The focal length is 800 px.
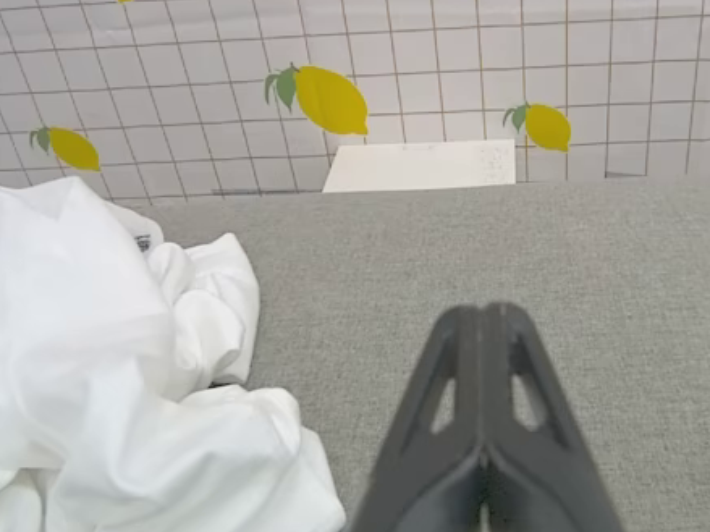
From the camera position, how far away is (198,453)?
0.221 metres

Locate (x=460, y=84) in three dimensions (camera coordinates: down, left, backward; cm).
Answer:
(-21.1, -12.2, -90.1)

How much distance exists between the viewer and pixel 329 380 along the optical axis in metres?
0.316

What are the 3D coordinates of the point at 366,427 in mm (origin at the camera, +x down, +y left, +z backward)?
(59, -5, -291)

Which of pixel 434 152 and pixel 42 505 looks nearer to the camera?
pixel 42 505

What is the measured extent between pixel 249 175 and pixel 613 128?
45.3 centimetres

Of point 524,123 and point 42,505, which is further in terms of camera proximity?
point 524,123

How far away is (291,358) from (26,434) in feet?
0.353

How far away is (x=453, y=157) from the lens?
92.1cm

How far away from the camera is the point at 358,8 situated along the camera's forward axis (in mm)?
869

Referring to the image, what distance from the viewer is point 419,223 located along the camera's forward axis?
0.409 metres

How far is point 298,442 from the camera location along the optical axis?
0.824 feet

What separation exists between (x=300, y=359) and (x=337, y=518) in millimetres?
92

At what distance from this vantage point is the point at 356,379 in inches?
12.31

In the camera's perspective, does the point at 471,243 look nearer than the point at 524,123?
Yes

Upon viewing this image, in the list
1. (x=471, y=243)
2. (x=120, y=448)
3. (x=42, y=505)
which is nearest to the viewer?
(x=120, y=448)

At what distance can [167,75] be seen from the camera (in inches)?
37.40

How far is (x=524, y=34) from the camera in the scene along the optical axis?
855 millimetres

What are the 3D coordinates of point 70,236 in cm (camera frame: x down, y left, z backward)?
(-1.1, 10.8, -31.5)

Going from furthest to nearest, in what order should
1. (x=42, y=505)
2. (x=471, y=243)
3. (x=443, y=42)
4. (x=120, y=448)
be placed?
(x=443, y=42) > (x=471, y=243) > (x=42, y=505) > (x=120, y=448)

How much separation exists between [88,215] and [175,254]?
3.9 centimetres

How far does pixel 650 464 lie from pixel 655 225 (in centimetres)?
15.9

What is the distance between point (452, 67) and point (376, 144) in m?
0.136
